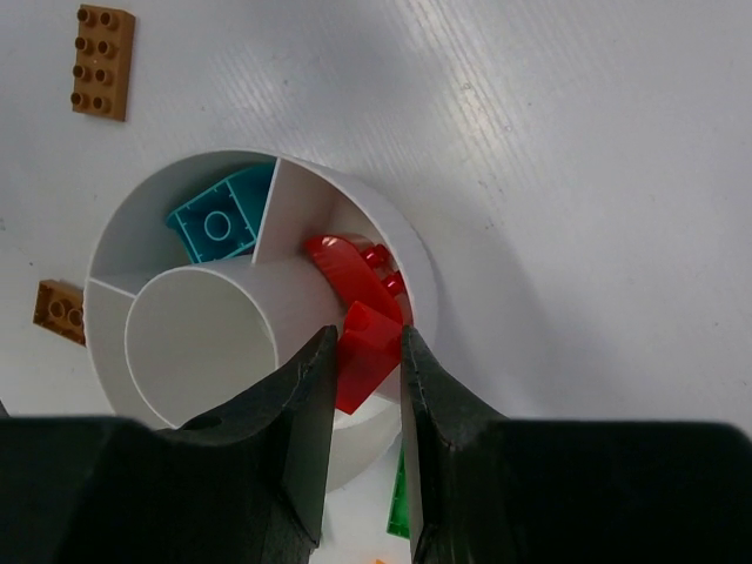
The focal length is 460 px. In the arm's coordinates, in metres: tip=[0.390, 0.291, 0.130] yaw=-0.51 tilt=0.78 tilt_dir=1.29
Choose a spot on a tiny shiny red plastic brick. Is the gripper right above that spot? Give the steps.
Tiny shiny red plastic brick: pixel (367, 343)
Where the gripper would land: (369, 336)
Error right in the image ≈ 0.003 m
Error up in the image ≈ 0.001 m
Image right, in the arm's axes = (cos(yaw), sin(yaw)) = (cos(-0.51), sin(-0.51)) = (0.873, -0.488)
Image up, in the arm's axes = (-sin(yaw), cos(yaw)) = (0.488, 0.873)
Move = error right · image right + error up · image up = 0.003 · (0.873, -0.488) + 0.001 · (0.488, 0.873) = (0.003, -0.001) m
New position = tip + move = (0.390, 0.291) + (0.003, -0.001) = (0.393, 0.290) m
Length of the move = √(0.003² + (-0.001)²) = 0.003 m
Lined up (within 0.02 m)? 0.003 < 0.02, so yes
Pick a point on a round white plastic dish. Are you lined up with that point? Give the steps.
Round white plastic dish: pixel (201, 341)
Where the gripper would land: (369, 336)
Error right in the image ≈ -0.072 m
Error up in the image ≈ -0.009 m
Image right, in the arm's axes = (cos(yaw), sin(yaw)) = (cos(-0.51), sin(-0.51)) = (0.873, -0.488)
Image up, in the arm's axes = (-sin(yaw), cos(yaw)) = (0.488, 0.873)
Move = error right · image right + error up · image up = -0.072 · (0.873, -0.488) + (-0.009) · (0.488, 0.873) = (-0.067, 0.027) m
New position = tip + move = (0.390, 0.291) + (-0.067, 0.027) = (0.323, 0.318) m
Length of the move = √((-0.067)² + 0.027²) = 0.072 m
Lined up (within 0.02 m)? 0.072 ≥ 0.02, so no
